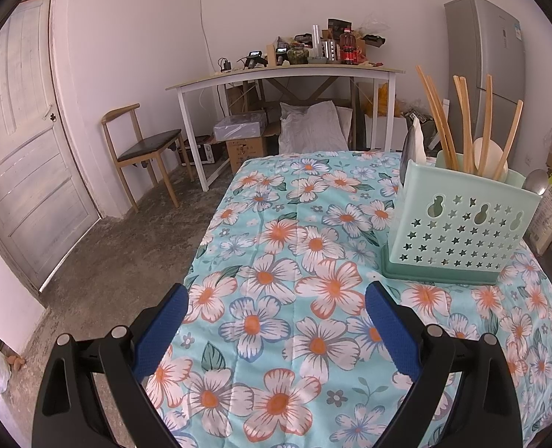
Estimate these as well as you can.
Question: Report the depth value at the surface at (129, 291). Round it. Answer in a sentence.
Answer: The range from the camera to the surface at (129, 291) is 87 cm.

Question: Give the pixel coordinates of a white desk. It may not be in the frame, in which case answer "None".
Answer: (287, 71)

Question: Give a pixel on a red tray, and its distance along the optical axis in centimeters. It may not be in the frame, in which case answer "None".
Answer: None

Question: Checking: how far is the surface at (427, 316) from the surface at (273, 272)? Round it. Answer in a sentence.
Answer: As the crow flies, the surface at (427, 316) to the surface at (273, 272) is 18 cm.

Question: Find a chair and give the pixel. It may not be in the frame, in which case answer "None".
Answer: (143, 154)

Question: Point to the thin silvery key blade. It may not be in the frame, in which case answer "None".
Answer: None

